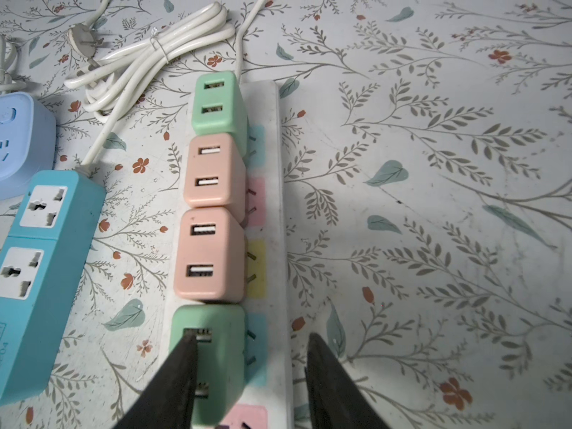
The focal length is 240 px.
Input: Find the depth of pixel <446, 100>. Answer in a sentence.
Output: It's 218 millimetres away.
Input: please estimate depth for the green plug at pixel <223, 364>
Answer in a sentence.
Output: I'd say 94 millimetres.
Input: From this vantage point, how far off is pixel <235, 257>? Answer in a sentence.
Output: Its depth is about 115 millimetres.
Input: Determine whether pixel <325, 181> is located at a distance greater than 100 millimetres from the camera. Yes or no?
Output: Yes
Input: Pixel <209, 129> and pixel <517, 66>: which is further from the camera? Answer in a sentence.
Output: Pixel <517, 66> lies farther out.
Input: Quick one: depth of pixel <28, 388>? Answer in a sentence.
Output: That's 145 millimetres.
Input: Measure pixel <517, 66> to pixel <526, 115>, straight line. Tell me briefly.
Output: approx 46 millimetres
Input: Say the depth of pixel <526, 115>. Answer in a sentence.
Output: It's about 210 millimetres away.
